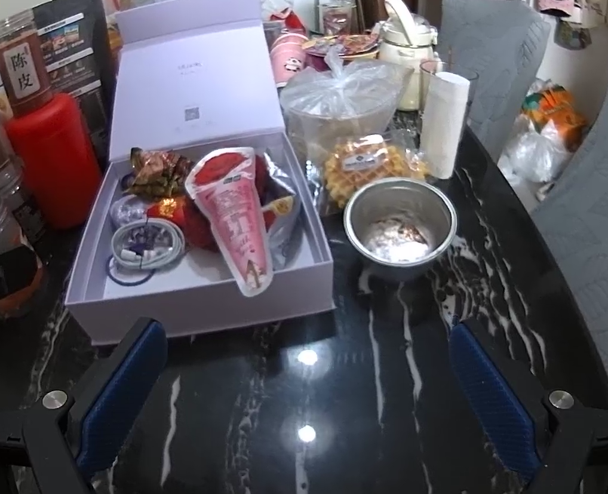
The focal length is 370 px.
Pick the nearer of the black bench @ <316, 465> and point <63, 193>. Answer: The black bench @ <316, 465>.
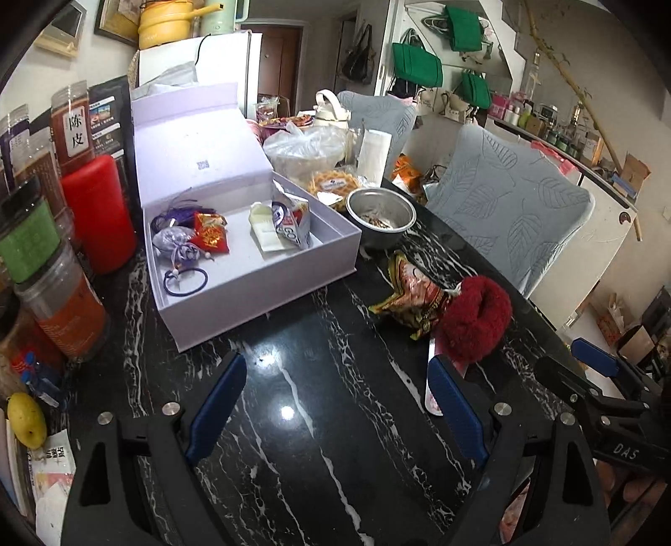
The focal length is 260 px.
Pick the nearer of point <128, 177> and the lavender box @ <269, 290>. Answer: The lavender box @ <269, 290>.
